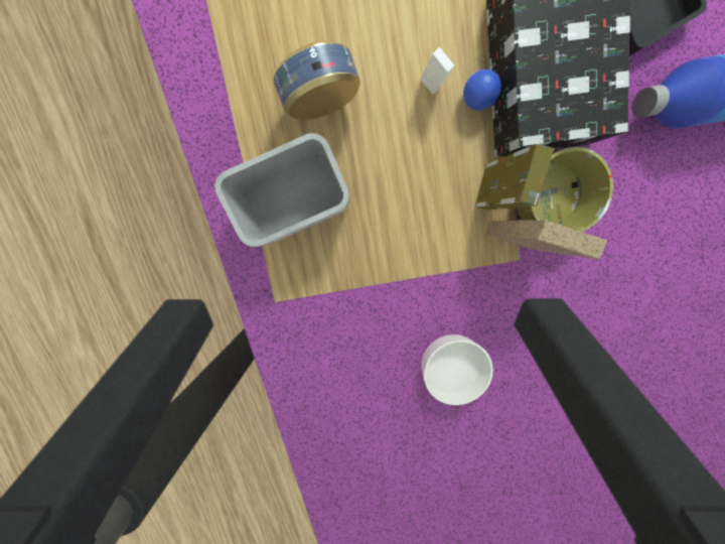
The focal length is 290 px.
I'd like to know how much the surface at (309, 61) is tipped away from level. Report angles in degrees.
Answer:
roughly 3°
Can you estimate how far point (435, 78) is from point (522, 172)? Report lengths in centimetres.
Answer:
roughly 14 centimetres
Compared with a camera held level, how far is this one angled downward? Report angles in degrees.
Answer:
roughly 80°
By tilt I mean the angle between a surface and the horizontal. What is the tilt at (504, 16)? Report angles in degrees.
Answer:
roughly 90°
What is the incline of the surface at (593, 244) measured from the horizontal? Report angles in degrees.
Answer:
roughly 0°
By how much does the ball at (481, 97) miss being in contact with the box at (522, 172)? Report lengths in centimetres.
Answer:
roughly 6 centimetres
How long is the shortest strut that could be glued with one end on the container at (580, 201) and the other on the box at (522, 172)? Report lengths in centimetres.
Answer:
roughly 2 centimetres
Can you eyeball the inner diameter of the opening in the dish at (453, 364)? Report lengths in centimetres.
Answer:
roughly 9 centimetres
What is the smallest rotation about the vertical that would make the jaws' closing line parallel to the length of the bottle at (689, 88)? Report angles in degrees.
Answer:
roughly 10°
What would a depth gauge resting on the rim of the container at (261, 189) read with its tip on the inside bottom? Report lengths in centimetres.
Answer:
roughly 7 centimetres
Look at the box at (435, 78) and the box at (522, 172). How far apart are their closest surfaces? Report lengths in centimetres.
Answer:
roughly 11 centimetres
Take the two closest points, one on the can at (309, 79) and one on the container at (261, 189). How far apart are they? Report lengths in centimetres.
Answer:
roughly 3 centimetres
